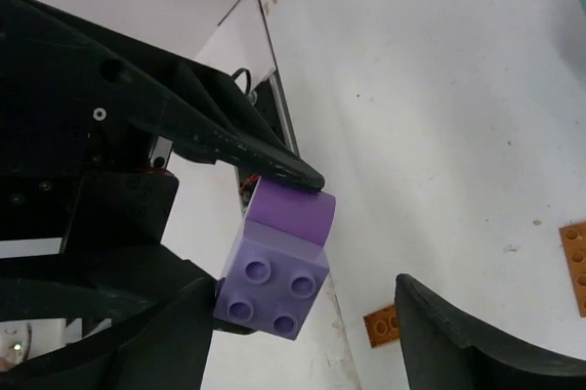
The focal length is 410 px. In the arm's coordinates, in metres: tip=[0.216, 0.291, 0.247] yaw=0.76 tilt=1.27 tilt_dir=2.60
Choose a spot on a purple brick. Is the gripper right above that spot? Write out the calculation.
Purple brick: at (278, 272)
Where the gripper would land: (305, 284)
Gap right in the picture ≈ 0.004 m
Gap up in the picture ≈ 0.002 m
Picture right, in the arm's axes = (cos(yaw), sin(yaw)) = (cos(0.76), sin(0.76)) = (0.725, 0.689)
Picture up, in the arm's axes = (-sin(yaw), cos(yaw)) = (-0.689, 0.725)
Move = gap right * picture right + gap up * picture up = 0.004 * (0.725, 0.689) + 0.002 * (-0.689, 0.725) = (0.002, 0.004) m
Goal = tip + move = (0.216, 0.291) + (0.002, 0.004) = (0.218, 0.295) m
Distance to move = sqrt(0.002^2 + 0.004^2) = 0.004 m
Lined up (within 0.02 m)? 0.004 < 0.02, so yes
